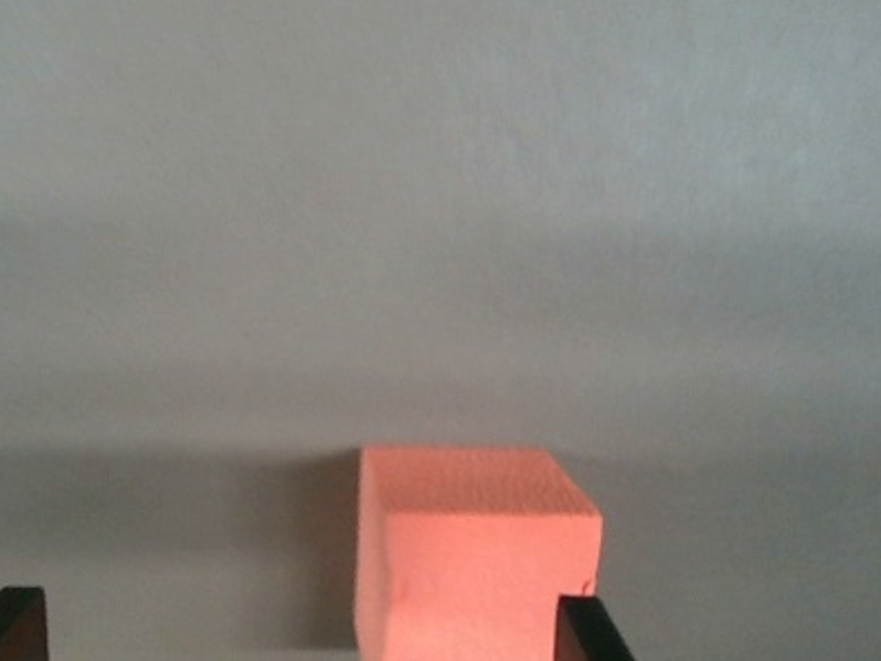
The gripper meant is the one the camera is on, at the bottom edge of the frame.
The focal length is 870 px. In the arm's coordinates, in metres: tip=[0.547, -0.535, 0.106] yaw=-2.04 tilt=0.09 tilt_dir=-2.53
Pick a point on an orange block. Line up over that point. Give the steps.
Orange block: at (474, 535)
Spot straight below the gripper: (297, 469)
Error right in the image ≈ 0.045 m
Error up in the image ≈ -0.001 m
Image right, in the arm's axes = (cos(yaw), sin(yaw)) = (cos(-2.04), sin(-2.04)) = (-0.452, -0.892)
Image up, in the arm's axes = (-sin(yaw), cos(yaw)) = (0.892, -0.452)
Move = error right × image right + error up × image up = 0.045 × (-0.452, -0.892) + (-0.001) × (0.892, -0.452) = (-0.021, -0.040) m
Goal = tip + move = (0.547, -0.535) + (-0.021, -0.040) = (0.526, -0.575) m
Length of the move = √((-0.021)² + (-0.040)²) = 0.045 m
Lined up before moving (within 0.02 m)? 0.045 ≥ 0.02, so no
